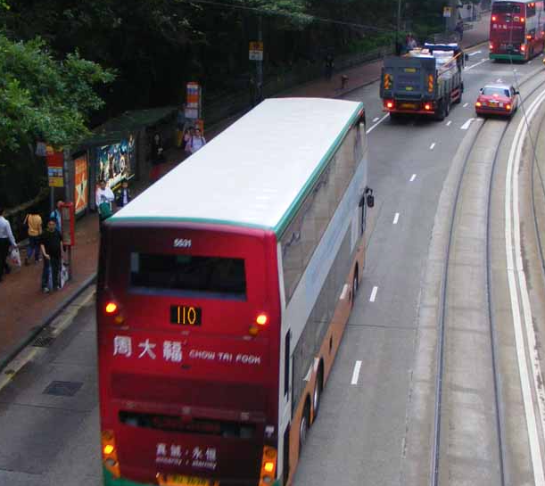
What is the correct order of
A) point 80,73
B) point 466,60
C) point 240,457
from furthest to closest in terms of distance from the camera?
point 466,60, point 80,73, point 240,457

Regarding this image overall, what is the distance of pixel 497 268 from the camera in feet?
77.3

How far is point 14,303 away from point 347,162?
312 inches

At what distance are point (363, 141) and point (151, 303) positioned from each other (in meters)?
11.2

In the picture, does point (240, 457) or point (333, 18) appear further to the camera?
point (333, 18)

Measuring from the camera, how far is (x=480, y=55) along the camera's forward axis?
7048 cm

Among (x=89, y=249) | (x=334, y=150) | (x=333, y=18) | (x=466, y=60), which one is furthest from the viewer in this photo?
(x=466, y=60)

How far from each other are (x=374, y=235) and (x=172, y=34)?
14.4 m

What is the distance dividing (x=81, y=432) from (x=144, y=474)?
3473 mm

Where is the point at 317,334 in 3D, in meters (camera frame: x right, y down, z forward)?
(0.70, 1.42, 14.65)

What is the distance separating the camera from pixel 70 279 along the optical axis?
22.3 metres

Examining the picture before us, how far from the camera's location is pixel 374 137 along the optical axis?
39246 mm

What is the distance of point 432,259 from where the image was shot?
24.2 metres

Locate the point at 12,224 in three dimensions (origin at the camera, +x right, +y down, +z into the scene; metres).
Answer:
(-6.88, -0.49, 25.15)

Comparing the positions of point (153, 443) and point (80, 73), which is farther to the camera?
point (80, 73)

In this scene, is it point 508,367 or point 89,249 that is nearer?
point 508,367

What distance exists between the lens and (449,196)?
3024 centimetres

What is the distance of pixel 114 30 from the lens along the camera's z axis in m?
34.2

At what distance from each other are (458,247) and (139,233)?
15.4m

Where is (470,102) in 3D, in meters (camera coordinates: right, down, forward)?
(10.08, -7.13, 48.18)

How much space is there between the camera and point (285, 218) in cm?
1189

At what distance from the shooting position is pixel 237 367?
11.2 m

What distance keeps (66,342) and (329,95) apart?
3308cm
